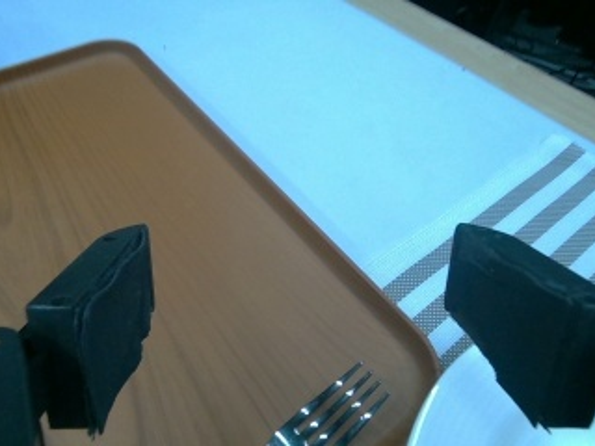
Give the depth of the tines at 331,413 relative to the camera. (Unit: m)
Answer: 0.190 meters
Give the depth of the surface at 296,77 relative to the camera. (Unit: m)
Answer: 0.352 meters
Give the depth of the surface at 365,248 relative to the camera. (Unit: m)
Answer: 0.251 meters
